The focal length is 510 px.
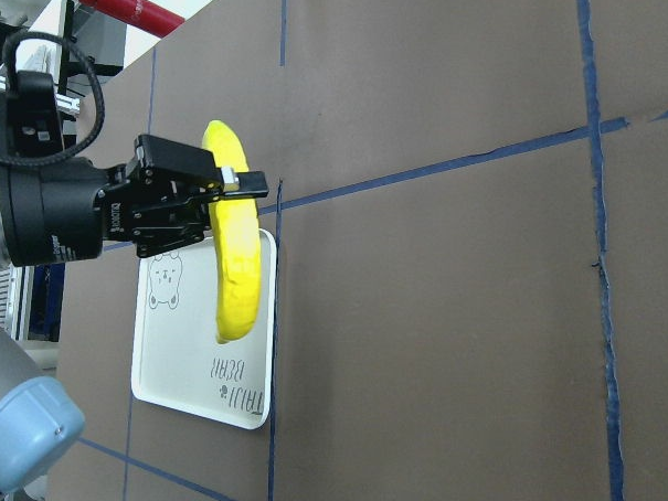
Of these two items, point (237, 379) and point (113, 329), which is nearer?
point (237, 379)

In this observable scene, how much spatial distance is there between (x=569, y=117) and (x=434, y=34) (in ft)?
0.610

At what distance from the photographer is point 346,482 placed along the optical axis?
1.828ft

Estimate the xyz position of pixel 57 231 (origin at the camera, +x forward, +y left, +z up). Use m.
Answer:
(0.327, 0.178, 0.012)

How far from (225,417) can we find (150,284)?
32.4cm

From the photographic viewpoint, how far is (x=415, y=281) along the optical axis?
527mm

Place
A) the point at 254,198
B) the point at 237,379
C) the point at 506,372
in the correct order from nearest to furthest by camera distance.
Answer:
1. the point at 254,198
2. the point at 506,372
3. the point at 237,379

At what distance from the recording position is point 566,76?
1.454 ft

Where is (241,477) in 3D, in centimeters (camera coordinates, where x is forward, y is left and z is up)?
(68.2, 12.4, -30.4)

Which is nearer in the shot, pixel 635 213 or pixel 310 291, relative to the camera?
pixel 635 213

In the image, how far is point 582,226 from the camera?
1.376ft

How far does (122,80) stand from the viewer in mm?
1129

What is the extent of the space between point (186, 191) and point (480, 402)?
1.036 ft

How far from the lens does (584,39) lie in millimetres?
436

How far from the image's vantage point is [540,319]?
43.4 cm

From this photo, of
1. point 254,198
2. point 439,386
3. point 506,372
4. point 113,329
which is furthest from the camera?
point 113,329

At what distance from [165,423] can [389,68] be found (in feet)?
2.116

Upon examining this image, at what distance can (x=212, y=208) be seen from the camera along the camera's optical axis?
0.344 metres

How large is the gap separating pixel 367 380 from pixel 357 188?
0.719ft

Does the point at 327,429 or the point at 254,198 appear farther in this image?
the point at 327,429

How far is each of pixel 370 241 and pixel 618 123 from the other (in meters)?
0.265

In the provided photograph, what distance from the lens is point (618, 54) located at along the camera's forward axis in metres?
0.416

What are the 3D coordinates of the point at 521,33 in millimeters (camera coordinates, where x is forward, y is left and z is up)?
(477, -175, 202)
